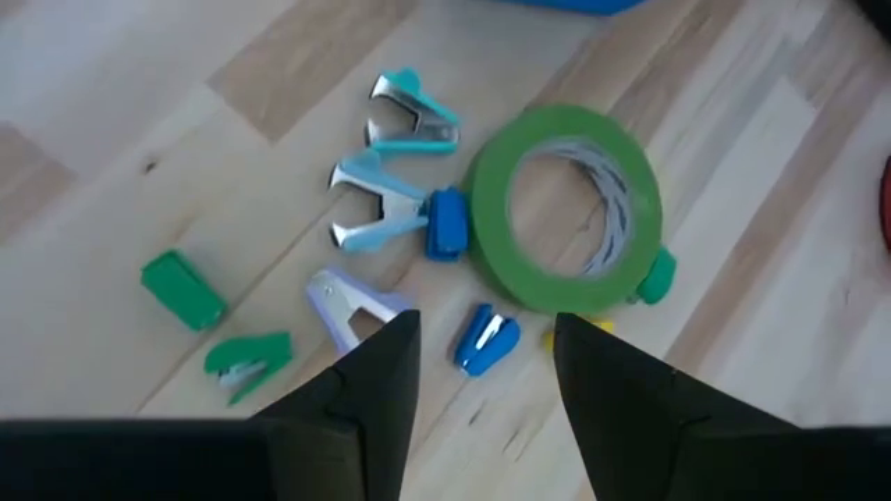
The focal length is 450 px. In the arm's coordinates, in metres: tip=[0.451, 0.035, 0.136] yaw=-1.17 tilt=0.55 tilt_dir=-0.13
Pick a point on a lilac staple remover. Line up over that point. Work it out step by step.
Lilac staple remover: pixel (355, 302)
Going straight down, the gripper lands at: (388, 314)
Gap right in the image ≈ -0.019 m
Gap up in the image ≈ 0.006 m
Image right, in the arm's axes = (cos(yaw), sin(yaw)) = (cos(-1.17), sin(-1.17)) = (0.390, -0.921)
Image up, in the arm's axes = (-sin(yaw), cos(yaw)) = (0.921, 0.390)
Move = gap right * image right + gap up * image up = -0.019 * (0.390, -0.921) + 0.006 * (0.921, 0.390) = (-0.002, 0.020) m
Target = tip + move = (0.451, 0.035) + (-0.002, 0.020) = (0.449, 0.055) m
Length of the move = sqrt((-0.002)^2 + 0.020^2) = 0.02010 m
Lined up to begin with (within 0.02 m)? 0.02010 >= 0.02, so no
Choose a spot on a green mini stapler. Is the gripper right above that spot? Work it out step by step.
Green mini stapler: pixel (249, 362)
Going straight down, the gripper lands at: (388, 314)
Gap right in the image ≈ -0.068 m
Gap up in the image ≈ -0.023 m
Image right, in the arm's axes = (cos(yaw), sin(yaw)) = (cos(-1.17), sin(-1.17)) = (0.390, -0.921)
Image up, in the arm's axes = (-sin(yaw), cos(yaw)) = (0.921, 0.390)
Move = gap right * image right + gap up * image up = -0.068 * (0.390, -0.921) + (-0.023) * (0.921, 0.390) = (-0.048, 0.054) m
Target = tip + move = (0.451, 0.035) + (-0.048, 0.054) = (0.403, 0.089) m
Length of the move = sqrt((-0.048)^2 + 0.054^2) = 0.072 m
Lined up (within 0.02 m)? 0.072 >= 0.02, so no
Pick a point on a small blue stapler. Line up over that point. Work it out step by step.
Small blue stapler: pixel (486, 338)
Going straight down, the gripper lands at: (388, 314)
Gap right in the image ≈ 0.052 m
Gap up in the image ≈ -0.013 m
Image right, in the arm's axes = (cos(yaw), sin(yaw)) = (cos(-1.17), sin(-1.17)) = (0.390, -0.921)
Image up, in the arm's axes = (-sin(yaw), cos(yaw)) = (0.921, 0.390)
Move = gap right * image right + gap up * image up = 0.052 * (0.390, -0.921) + (-0.013) * (0.921, 0.390) = (0.008, -0.053) m
Target = tip + move = (0.451, 0.035) + (0.008, -0.053) = (0.459, -0.018) m
Length of the move = sqrt(0.008^2 + (-0.053)^2) = 0.054 m
Lined up to begin with (within 0.02 m)? 0.054 >= 0.02, so no
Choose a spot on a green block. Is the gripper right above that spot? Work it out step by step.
Green block: pixel (183, 290)
Going straight down, the gripper lands at: (388, 314)
Gap right in the image ≈ -0.097 m
Gap up in the image ≈ 0.011 m
Image right, in the arm's axes = (cos(yaw), sin(yaw)) = (cos(-1.17), sin(-1.17)) = (0.390, -0.921)
Image up, in the arm's axes = (-sin(yaw), cos(yaw)) = (0.921, 0.390)
Move = gap right * image right + gap up * image up = -0.097 * (0.390, -0.921) + 0.011 * (0.921, 0.390) = (-0.028, 0.094) m
Target = tip + move = (0.451, 0.035) + (-0.028, 0.094) = (0.423, 0.129) m
Length of the move = sqrt((-0.028)^2 + 0.094^2) = 0.098 m
Lined up (within 0.02 m)? 0.098 >= 0.02, so no
